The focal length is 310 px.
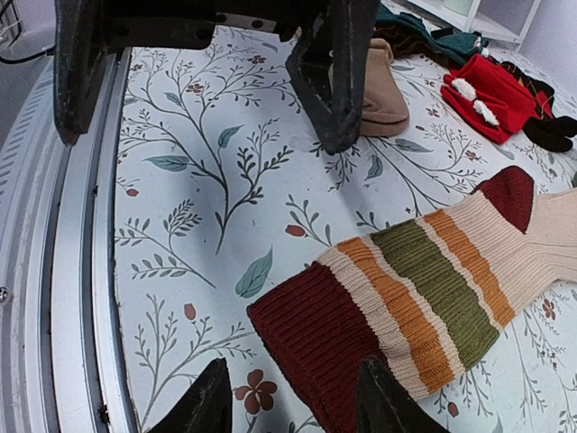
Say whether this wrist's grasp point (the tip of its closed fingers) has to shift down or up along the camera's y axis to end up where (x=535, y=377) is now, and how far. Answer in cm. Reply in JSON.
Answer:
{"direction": "down", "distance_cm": 4.0}

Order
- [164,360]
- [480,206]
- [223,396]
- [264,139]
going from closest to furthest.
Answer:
1. [223,396]
2. [164,360]
3. [480,206]
4. [264,139]

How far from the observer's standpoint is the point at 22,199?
0.163 m

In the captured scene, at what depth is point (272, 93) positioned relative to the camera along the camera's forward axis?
0.805 feet

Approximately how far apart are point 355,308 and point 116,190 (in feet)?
0.517

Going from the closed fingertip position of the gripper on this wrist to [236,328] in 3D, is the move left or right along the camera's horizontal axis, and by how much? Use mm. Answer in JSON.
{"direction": "left", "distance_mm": 26}

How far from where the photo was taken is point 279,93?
0.807ft

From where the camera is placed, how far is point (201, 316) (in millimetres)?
136

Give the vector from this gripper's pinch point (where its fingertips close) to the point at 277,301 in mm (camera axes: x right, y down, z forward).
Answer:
(-7, -15, 35)

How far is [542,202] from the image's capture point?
0.186 m

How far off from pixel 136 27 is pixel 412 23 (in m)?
0.337

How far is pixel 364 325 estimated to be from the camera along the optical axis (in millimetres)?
124

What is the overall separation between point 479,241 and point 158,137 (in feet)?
0.737

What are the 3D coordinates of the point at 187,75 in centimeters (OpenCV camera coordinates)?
(-9.6, -13.1, 26.0)

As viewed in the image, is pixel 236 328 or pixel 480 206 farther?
pixel 480 206

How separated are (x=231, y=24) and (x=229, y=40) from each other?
216mm

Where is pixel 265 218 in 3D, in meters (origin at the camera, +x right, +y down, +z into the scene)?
(-0.014, 0.002, 0.170)

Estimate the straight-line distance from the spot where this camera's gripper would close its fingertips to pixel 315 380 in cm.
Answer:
1.9

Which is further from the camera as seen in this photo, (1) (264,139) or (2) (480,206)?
(1) (264,139)

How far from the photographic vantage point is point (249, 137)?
0.210 metres

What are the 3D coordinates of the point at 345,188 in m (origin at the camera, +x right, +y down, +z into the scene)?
(0.035, -0.016, 0.188)

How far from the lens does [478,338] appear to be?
0.386 ft

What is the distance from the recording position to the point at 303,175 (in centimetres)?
19.1

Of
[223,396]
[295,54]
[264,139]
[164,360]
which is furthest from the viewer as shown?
[264,139]

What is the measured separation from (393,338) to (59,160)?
9.89 inches

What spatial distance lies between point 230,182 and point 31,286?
0.139m

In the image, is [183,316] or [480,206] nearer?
[183,316]
